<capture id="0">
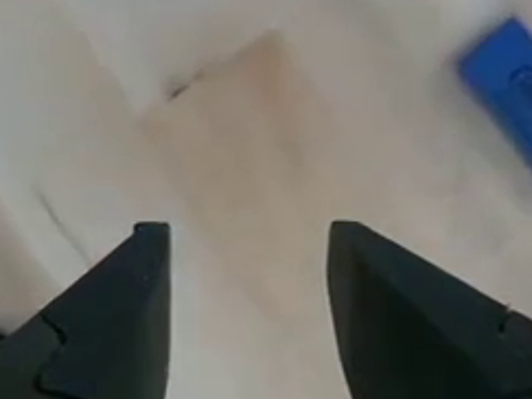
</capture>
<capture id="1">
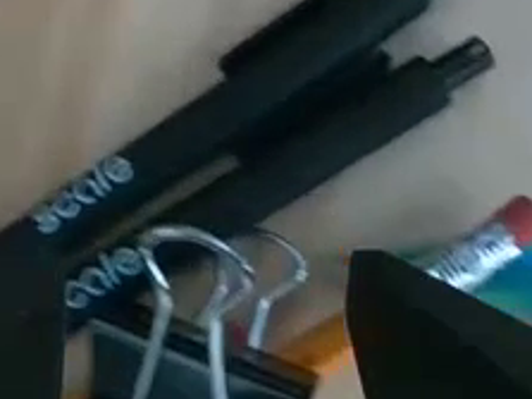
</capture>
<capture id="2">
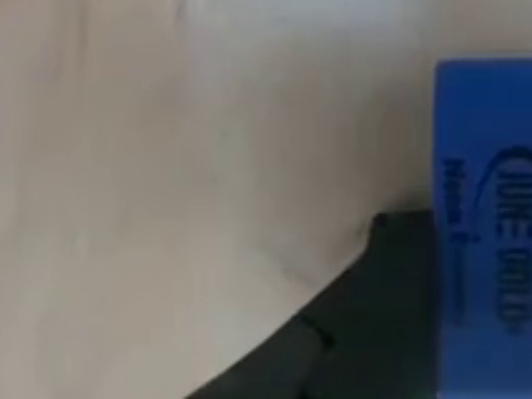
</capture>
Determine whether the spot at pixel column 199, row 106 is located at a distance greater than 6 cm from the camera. yes
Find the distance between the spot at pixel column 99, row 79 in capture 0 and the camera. 18.5 cm
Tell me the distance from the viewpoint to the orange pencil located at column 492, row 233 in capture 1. 12.6 cm
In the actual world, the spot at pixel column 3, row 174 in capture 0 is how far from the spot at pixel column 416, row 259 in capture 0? 13.2 cm
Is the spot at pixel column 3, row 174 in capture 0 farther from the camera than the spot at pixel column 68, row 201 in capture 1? yes
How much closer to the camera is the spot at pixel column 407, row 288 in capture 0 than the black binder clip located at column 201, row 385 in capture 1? 3.0 cm
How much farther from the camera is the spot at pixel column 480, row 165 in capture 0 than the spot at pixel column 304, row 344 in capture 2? 12.8 cm
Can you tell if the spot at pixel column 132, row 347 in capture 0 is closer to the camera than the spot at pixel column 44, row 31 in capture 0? yes
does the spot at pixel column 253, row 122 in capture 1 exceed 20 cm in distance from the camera no
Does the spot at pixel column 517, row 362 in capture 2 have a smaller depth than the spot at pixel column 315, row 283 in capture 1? yes
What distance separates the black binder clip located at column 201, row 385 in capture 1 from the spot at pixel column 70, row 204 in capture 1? 3.5 cm
